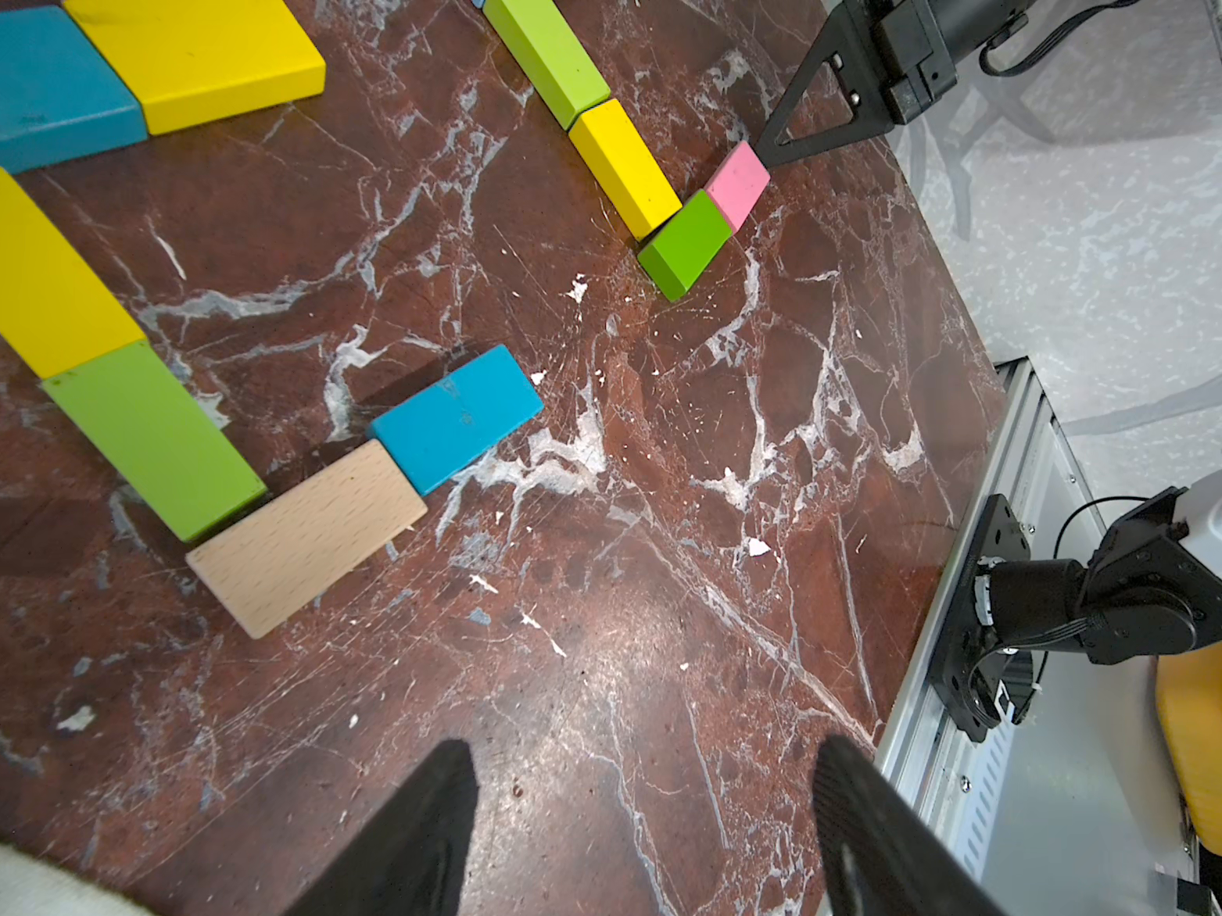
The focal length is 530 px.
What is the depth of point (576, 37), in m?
0.26
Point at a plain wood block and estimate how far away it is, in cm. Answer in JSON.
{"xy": [301, 542], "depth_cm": 16.0}
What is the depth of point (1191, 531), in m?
0.30
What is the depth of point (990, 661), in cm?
39.8
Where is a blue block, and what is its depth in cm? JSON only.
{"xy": [457, 418], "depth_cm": 19.5}
